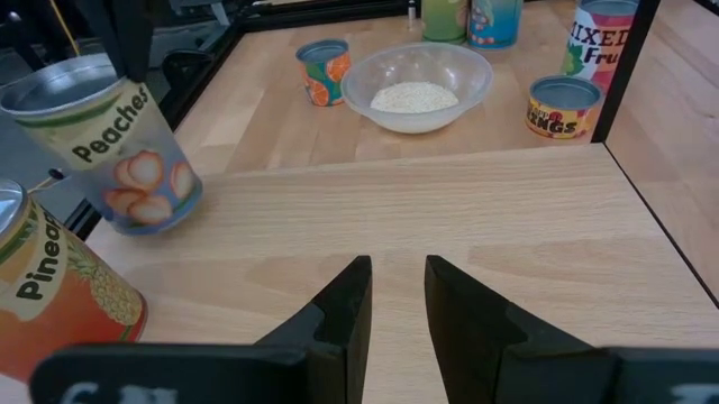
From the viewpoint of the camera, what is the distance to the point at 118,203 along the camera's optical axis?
0.224m

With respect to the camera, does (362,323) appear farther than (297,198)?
No

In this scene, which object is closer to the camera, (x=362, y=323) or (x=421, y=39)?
(x=362, y=323)

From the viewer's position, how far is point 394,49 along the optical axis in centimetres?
43.0

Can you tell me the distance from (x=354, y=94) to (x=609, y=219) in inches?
10.31

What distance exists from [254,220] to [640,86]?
432mm

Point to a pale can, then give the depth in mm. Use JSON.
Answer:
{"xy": [112, 146], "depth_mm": 203}

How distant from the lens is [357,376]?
72mm

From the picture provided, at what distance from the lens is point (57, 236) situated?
6.77 inches

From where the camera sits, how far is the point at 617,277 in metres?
0.201

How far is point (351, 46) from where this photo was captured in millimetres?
573

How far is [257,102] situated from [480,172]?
1.086 ft

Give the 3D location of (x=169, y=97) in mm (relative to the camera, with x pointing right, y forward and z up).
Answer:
(-269, 501, 150)

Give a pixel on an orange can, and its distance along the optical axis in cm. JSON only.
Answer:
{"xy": [51, 294], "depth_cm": 16.6}

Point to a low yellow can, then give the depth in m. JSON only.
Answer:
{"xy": [564, 107], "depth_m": 0.340}

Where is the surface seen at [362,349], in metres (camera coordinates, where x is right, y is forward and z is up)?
(0.000, 0.078, -0.031)

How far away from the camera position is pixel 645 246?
0.697 feet

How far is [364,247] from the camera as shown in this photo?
0.239 m

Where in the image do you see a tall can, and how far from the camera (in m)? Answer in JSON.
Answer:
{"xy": [602, 40], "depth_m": 0.356}

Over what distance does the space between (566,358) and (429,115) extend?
31.7 centimetres

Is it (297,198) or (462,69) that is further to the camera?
(462,69)
